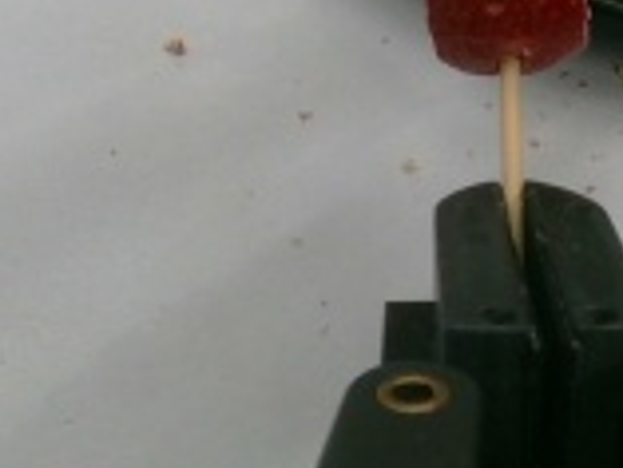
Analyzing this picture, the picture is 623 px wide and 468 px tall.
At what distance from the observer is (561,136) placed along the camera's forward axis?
173 mm

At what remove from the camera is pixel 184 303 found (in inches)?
5.97

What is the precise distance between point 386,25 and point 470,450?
0.141 meters

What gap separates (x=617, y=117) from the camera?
0.578ft

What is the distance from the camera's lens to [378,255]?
157mm

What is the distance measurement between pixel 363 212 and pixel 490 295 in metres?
0.082

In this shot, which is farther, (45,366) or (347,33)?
(347,33)

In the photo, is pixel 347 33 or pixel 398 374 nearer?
pixel 398 374

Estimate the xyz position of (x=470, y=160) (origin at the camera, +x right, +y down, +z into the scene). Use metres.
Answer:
(0.032, -0.015, 0.169)

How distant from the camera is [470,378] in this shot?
2.85 inches

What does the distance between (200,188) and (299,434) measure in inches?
2.03

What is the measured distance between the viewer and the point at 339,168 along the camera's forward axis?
0.168m

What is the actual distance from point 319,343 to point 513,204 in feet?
0.188

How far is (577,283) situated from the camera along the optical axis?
0.080 meters

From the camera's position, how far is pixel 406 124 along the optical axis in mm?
174

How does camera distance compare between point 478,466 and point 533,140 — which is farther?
point 533,140

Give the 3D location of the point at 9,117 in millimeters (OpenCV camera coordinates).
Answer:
(-57, -23, 174)

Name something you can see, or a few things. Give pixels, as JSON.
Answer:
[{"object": "wooden skewer", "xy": [509, 136]}]
